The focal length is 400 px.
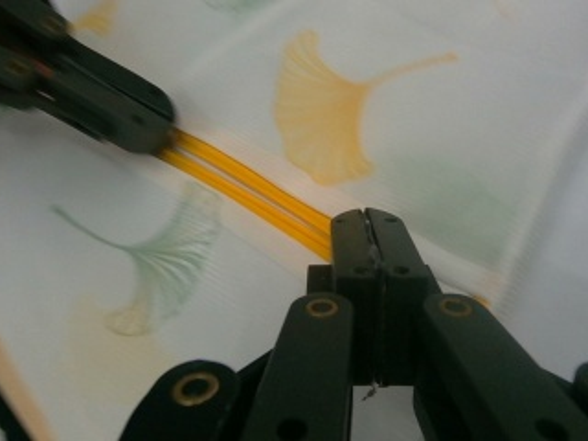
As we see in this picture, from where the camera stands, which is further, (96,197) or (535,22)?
(96,197)

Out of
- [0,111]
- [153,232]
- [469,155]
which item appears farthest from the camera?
[0,111]

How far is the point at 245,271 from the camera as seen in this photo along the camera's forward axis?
13.1 centimetres

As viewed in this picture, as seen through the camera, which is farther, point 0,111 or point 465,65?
point 0,111

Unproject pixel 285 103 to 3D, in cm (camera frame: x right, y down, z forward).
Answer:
(-0.3, -4.2, 14.5)

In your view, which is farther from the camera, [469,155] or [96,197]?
[96,197]

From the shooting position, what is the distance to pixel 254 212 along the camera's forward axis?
137mm

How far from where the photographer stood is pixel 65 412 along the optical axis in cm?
13.8

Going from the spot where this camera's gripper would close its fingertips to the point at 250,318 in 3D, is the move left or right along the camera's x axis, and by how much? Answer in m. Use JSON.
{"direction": "left", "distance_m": 0.031}

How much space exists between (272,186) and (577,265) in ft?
0.30

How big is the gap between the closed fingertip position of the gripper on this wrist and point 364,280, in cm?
3.8

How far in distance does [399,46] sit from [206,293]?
106mm

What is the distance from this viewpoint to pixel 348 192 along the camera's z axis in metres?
0.13

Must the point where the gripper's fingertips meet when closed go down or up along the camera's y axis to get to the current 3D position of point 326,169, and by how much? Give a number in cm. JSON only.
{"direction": "up", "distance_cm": 2.5}

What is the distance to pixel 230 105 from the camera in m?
0.15

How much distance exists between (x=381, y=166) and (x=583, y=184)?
2.24 inches

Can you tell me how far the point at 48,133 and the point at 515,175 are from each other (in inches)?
7.43

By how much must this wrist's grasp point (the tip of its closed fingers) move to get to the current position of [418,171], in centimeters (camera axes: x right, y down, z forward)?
(2.0, -2.4, 1.0)

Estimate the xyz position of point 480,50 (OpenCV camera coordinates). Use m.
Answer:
(0.061, -0.055, 0.124)

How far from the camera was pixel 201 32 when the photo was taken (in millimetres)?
174

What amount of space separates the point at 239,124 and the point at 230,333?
0.08 meters

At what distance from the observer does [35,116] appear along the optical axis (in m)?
0.19

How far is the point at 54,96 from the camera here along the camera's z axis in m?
0.14

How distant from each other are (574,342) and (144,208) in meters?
0.14

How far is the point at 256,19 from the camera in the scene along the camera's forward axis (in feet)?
0.54

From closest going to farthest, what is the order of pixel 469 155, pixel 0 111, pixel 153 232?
pixel 469 155, pixel 153 232, pixel 0 111

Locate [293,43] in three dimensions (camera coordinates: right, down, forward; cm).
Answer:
(0.0, -6.8, 15.3)
